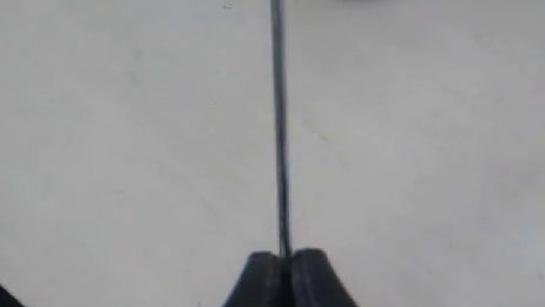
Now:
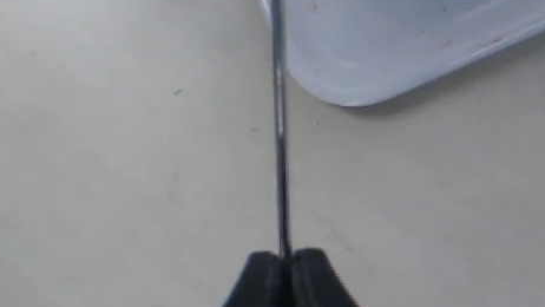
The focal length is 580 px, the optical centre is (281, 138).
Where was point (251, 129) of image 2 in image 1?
[222, 6]
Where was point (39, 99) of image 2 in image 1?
out of view
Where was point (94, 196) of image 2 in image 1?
[53, 76]
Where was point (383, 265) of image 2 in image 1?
[355, 151]
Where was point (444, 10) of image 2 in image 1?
out of view
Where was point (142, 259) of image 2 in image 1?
[105, 143]
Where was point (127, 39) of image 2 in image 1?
out of view
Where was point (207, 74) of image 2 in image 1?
out of view
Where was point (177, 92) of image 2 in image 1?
out of view
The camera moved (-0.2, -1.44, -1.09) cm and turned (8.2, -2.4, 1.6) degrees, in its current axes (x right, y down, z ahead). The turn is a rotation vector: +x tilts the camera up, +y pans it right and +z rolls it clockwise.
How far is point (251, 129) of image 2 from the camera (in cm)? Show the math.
Match in image 1: (222, 6)
Lens distortion: small
Without the rotation = (222, 6) rotated by (-8.2, 2.4, -1.6) degrees = (245, 93)
Disparity in y = 93 - 129 = -36 px
Pixels from centre = 93 - 138 = -45 px
Depth = (focal length × move down - pixels from centre × move ahead) / disparity = (580 × (-1.44) - (-45) × (-1.09)) / (-36) = (-835.2 - 49.05) / (-36) = -884.25 / (-36) = 24.6 cm
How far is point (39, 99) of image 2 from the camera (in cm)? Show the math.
Match in image 1: out of view, so can't triangulate
Depth by eye ≈ 28.2 cm
